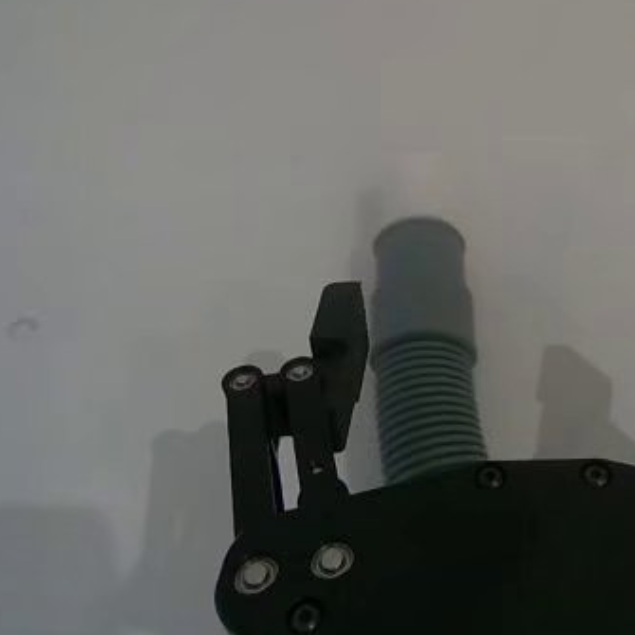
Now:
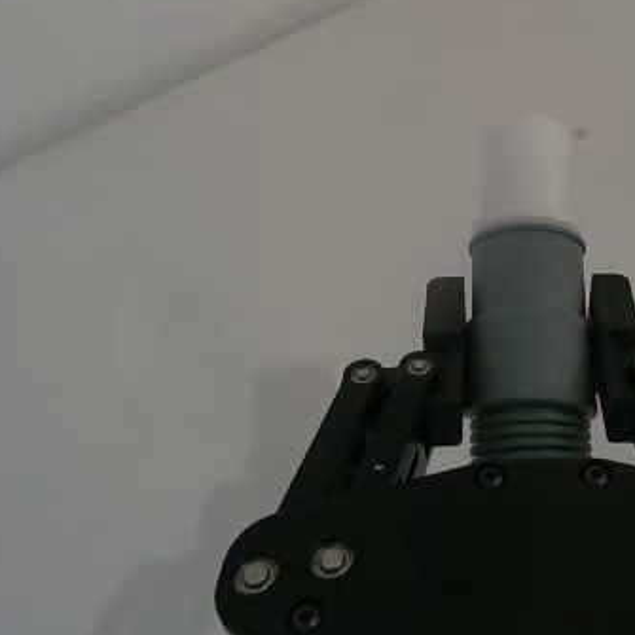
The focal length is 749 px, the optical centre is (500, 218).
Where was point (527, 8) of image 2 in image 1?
out of view
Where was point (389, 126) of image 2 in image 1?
out of view
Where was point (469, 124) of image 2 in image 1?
out of view
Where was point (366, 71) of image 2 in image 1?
out of view
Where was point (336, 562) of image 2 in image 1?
on the gripper
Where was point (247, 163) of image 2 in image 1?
out of view
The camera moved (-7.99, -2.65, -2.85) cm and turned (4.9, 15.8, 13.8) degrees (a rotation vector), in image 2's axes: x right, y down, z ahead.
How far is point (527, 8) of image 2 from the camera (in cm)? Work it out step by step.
In image 1: out of view, so can't triangulate
Depth ≈ 37.2 cm
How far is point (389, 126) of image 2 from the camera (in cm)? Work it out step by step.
In image 1: out of view, so can't triangulate
Depth ≈ 29.0 cm
